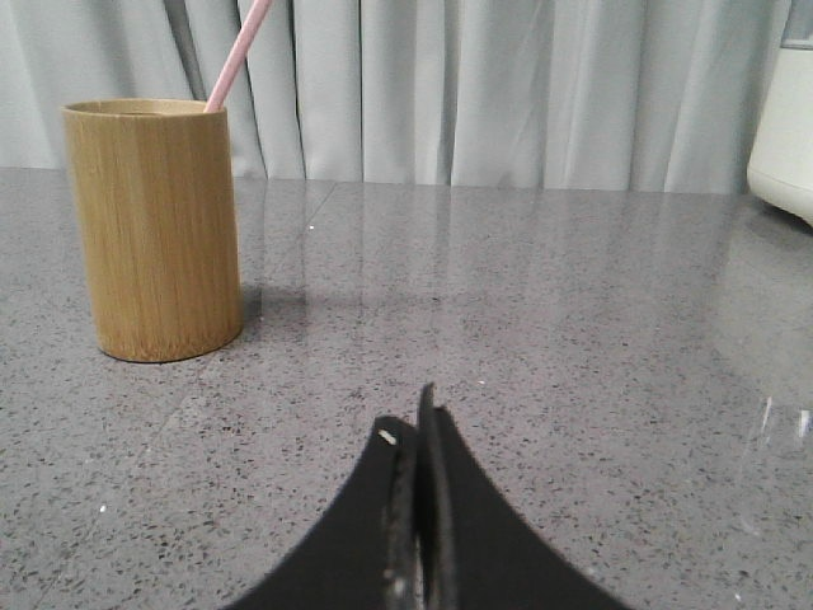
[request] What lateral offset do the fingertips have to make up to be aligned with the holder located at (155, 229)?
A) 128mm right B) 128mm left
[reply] B
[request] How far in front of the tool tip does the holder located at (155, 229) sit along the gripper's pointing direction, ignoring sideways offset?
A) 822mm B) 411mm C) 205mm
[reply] C
